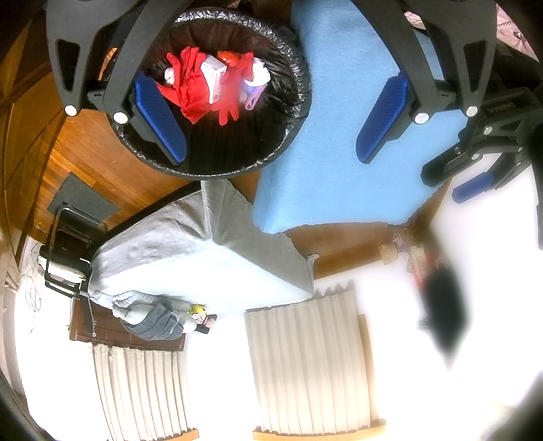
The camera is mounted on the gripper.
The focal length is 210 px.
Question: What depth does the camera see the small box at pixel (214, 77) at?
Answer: roughly 31.2 cm

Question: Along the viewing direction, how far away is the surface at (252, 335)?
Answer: roughly 250.4 cm

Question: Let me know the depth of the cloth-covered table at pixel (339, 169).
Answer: roughly 45.6 cm

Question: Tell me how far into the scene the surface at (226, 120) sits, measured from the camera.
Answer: roughly 44.4 cm

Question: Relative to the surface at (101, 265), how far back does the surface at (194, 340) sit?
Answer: roughly 148.1 cm

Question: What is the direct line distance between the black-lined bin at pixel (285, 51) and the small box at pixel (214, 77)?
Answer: roughly 15.1 cm

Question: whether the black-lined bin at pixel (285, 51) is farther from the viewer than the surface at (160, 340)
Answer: no

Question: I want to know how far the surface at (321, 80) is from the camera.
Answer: roughly 29.4 cm

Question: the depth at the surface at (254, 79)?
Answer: roughly 36.1 cm

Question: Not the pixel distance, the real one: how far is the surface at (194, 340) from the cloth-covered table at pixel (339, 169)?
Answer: roughly 326.5 cm

